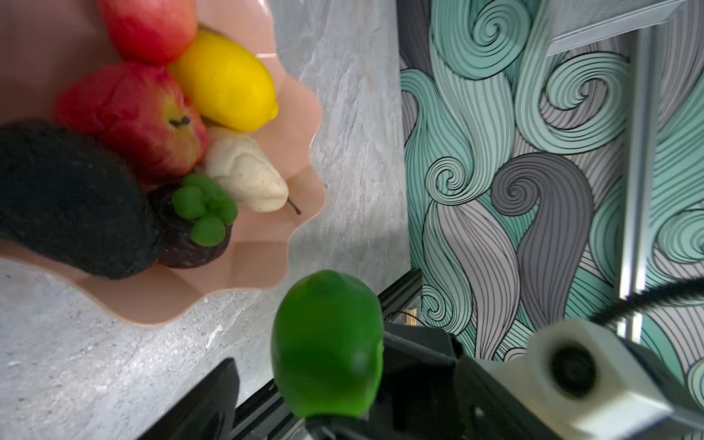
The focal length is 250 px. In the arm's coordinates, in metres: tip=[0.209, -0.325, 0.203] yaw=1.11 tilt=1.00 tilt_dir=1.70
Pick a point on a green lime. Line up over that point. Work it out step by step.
Green lime: at (328, 323)
Where the gripper would land: (344, 368)
Error right in the picture: about -0.007 m
Error up in the picture: about 0.018 m
Picture right, in the arm's axes = (cos(yaw), sin(yaw)) = (cos(1.11), sin(1.11)) = (0.445, 0.896)
Picture up, in the arm's axes = (-sin(yaw), cos(yaw)) = (-0.896, 0.445)
Move = error right * picture right + error up * picture up = -0.007 * (0.445, 0.896) + 0.018 * (-0.896, 0.445) = (-0.019, 0.002) m
Goal = tip + move = (0.209, -0.325) + (-0.019, 0.002) = (0.190, -0.323) m
Length of the move = sqrt((-0.019)^2 + 0.002^2) = 0.019 m
Lined up to begin with (within 0.02 m)? 0.019 < 0.02, so yes
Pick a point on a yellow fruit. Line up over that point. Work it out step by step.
Yellow fruit: at (223, 78)
Where the gripper would land: (344, 368)
Error right in the picture: about 0.015 m (measured parallel to the ground, though from here the point appears left of the landing spot)
Error up in the picture: about 0.158 m
Picture right, in the arm's axes = (cos(yaw), sin(yaw)) = (cos(1.11), sin(1.11)) = (0.445, 0.896)
Picture up, in the arm's axes = (-sin(yaw), cos(yaw)) = (-0.896, 0.445)
Move = error right * picture right + error up * picture up = 0.015 * (0.445, 0.896) + 0.158 * (-0.896, 0.445) = (-0.135, 0.084) m
Goal = tip + move = (0.209, -0.325) + (-0.135, 0.084) = (0.074, -0.241) m
Length of the move = sqrt((-0.135)^2 + 0.084^2) = 0.159 m
Lined up to begin with (within 0.02 m)? 0.159 >= 0.02, so no
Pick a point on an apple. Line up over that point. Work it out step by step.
Apple: at (128, 106)
Where the gripper would land: (344, 368)
Error right in the picture: about -0.039 m
Error up in the picture: about 0.115 m
Picture right, in the arm's axes = (cos(yaw), sin(yaw)) = (cos(1.11), sin(1.11)) = (0.445, 0.896)
Picture up, in the arm's axes = (-sin(yaw), cos(yaw)) = (-0.896, 0.445)
Move = error right * picture right + error up * picture up = -0.039 * (0.445, 0.896) + 0.115 * (-0.896, 0.445) = (-0.120, 0.016) m
Goal = tip + move = (0.209, -0.325) + (-0.120, 0.016) = (0.089, -0.309) m
Length of the move = sqrt((-0.120)^2 + 0.016^2) = 0.121 m
Lined up to begin with (within 0.02 m)? 0.121 >= 0.02, so no
